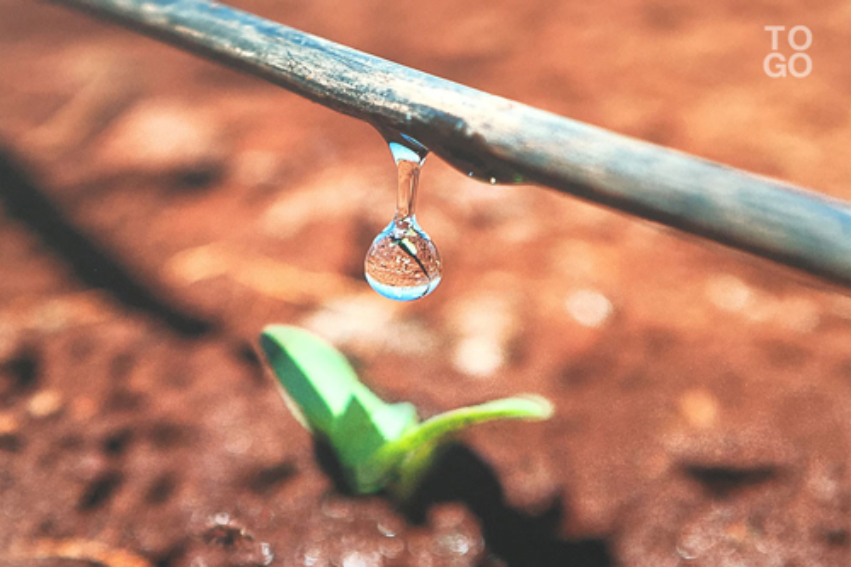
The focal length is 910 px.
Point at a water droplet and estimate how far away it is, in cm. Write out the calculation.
Pixel: (404, 235)
Endpoints: (402, 300), (407, 137)
Size in the image = √((407 - 402)² + (300 - 137)²) = 163 px
Actual size ≈ 1.4 cm
Distance from the camera = focal length × actual size / size in the image = 910 × 1.4 / 163 = 7.8 cm
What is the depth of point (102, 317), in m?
0.110
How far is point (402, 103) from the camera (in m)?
0.063
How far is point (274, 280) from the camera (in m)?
0.117
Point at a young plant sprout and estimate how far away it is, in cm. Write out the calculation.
Pixel: (366, 418)
Endpoints: (264, 353), (547, 418)
Size in the image = √((547 - 264)² + (418 - 353)²) = 290 px
Actual size ≈ 2.9 cm
Distance from the camera = focal length × actual size / size in the image = 910 × 2.9 / 290 = 9.1 cm
